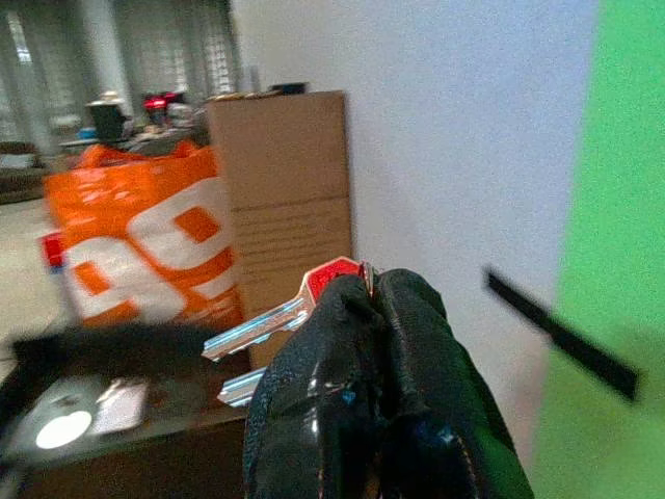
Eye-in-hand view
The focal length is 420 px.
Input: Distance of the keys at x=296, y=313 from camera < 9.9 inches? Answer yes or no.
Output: Yes
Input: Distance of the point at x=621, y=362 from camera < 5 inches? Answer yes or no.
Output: No
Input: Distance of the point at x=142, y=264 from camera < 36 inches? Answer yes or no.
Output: Yes
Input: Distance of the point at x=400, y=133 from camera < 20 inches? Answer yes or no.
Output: Yes
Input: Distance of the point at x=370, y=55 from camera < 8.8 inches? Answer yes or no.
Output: No
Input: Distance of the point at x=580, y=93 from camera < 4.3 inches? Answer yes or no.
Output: No
